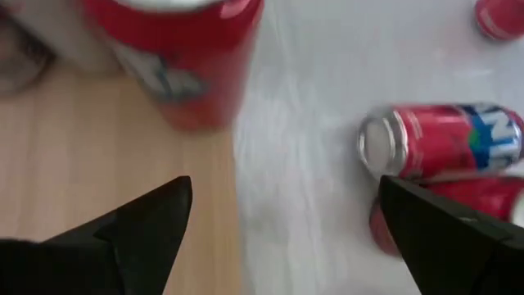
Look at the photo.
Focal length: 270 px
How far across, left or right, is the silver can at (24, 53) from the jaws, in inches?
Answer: left by 6.0 in
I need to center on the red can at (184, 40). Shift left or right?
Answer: left
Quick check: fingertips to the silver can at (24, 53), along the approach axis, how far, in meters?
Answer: 0.073 m
